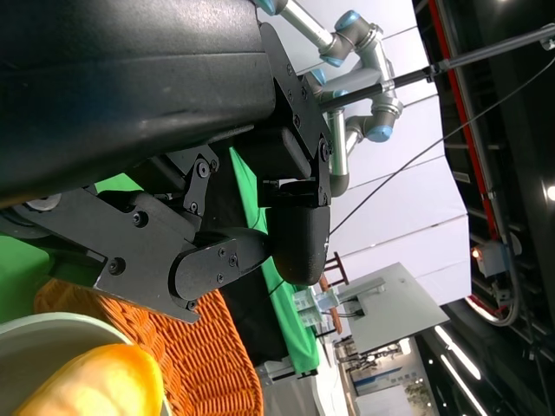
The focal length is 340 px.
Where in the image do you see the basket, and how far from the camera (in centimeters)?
(200,355), 43 cm
